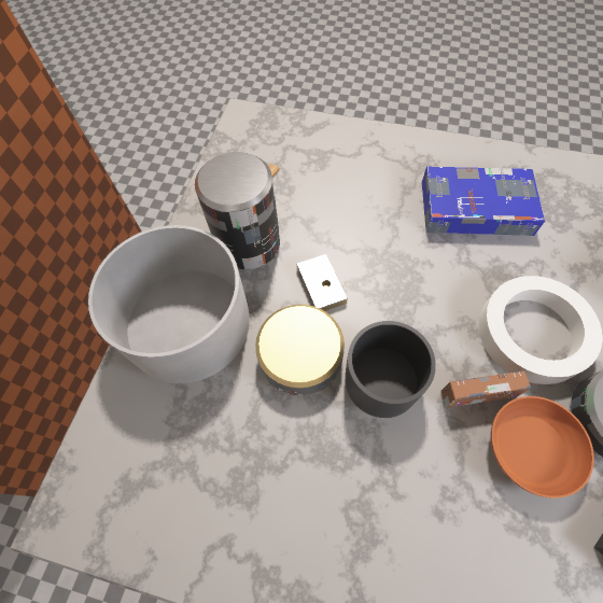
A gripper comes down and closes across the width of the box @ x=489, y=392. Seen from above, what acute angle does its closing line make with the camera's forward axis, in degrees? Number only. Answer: 8
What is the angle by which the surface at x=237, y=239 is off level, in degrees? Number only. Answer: 90
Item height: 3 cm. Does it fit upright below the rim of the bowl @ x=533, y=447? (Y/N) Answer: N
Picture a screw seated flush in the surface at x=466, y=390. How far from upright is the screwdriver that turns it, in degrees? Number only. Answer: 1
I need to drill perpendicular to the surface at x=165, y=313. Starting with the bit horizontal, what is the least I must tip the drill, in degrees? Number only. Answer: 90
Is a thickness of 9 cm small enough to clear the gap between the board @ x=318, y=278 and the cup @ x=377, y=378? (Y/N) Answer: N
